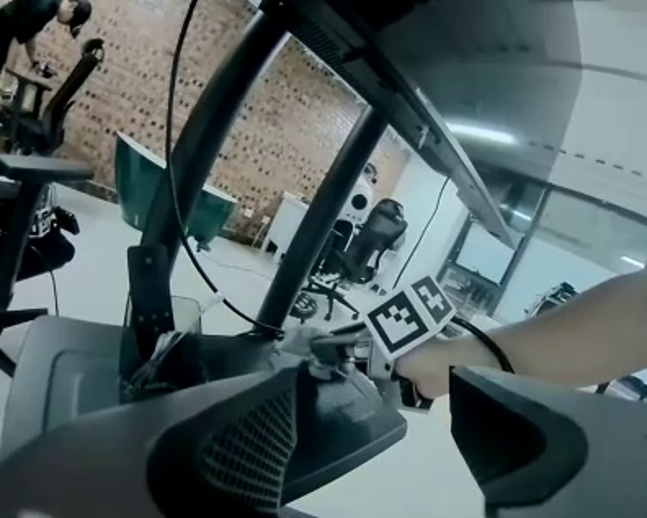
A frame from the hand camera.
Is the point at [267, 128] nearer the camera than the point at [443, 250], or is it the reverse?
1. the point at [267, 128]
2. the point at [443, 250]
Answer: 1. the point at [267, 128]
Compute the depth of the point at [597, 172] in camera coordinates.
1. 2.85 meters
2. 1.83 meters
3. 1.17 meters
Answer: 2. 1.83 meters
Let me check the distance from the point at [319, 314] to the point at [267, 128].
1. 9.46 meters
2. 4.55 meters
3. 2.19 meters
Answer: 3. 2.19 meters
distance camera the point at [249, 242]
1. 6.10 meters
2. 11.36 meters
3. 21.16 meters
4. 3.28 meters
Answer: 4. 3.28 meters
